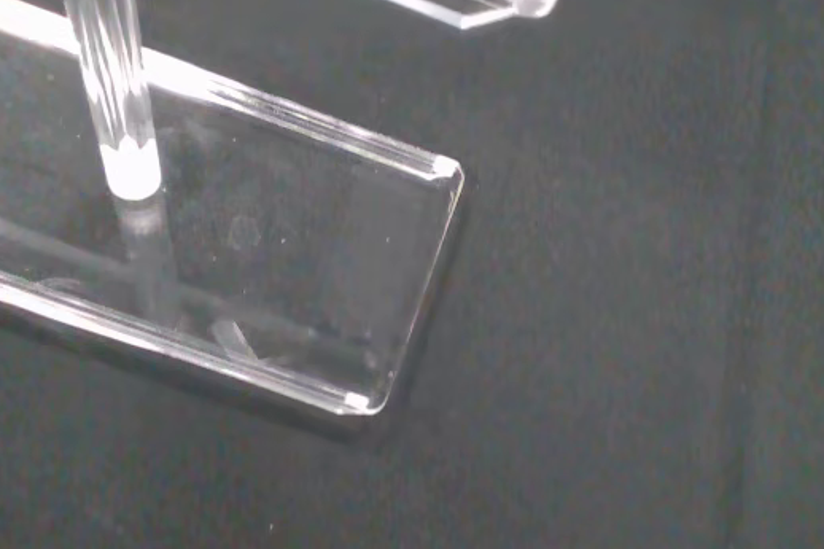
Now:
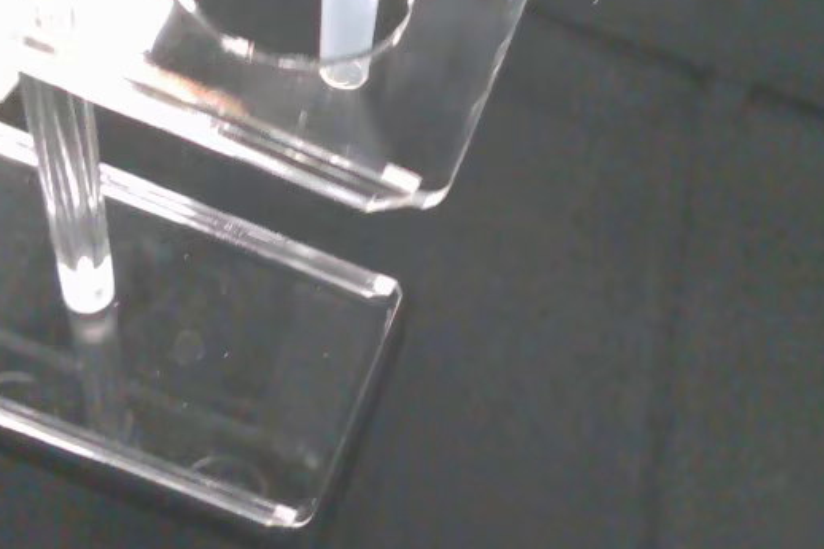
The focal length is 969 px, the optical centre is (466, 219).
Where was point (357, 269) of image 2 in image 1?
[416, 151]
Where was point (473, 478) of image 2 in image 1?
[542, 373]
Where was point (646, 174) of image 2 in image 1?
[720, 62]
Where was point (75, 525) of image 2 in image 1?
[131, 415]
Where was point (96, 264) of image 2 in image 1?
[140, 145]
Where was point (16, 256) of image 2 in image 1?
[61, 141]
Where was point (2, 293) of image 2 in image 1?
[47, 178]
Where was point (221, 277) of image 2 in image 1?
[275, 165]
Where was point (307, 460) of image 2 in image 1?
[373, 349]
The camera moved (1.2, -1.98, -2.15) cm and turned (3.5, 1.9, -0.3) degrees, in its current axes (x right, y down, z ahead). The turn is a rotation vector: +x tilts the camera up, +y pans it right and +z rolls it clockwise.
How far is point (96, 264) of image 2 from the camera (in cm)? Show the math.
In image 1: (140, 145)
Lens distortion: small
Without the rotation = (140, 145) rotated by (-3.5, -1.9, 0.3) degrees = (105, 202)
Shift in y = 202 − 264 = -62 px
Pixels from centre = 202 − 219 = -17 px
Depth = (focal length × move down − pixels from centre × move ahead) ÷ shift = (969 × (-1.98) − (-17) × (-2.15)) ÷ (-62) = (-1918.62 − 36.55) ÷ (-62) = -1955.17 ÷ (-62) = 31.5 cm
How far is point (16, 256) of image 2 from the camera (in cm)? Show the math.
In image 1: (61, 141)
Lens distortion: small
Without the rotation = (61, 141) rotated by (-3.5, -1.9, 0.3) degrees = (24, 197)
Shift in y = 197 − 256 = -59 px
Pixels from centre = 197 − 219 = -22 px
Depth = (focal length × move down − pixels from centre × move ahead) ÷ shift = (969 × (-1.98) − (-22) × (-2.15)) ÷ (-59) = (-1918.62 − 47.3) ÷ (-59) = -1965.92 ÷ (-59) = 33.3 cm
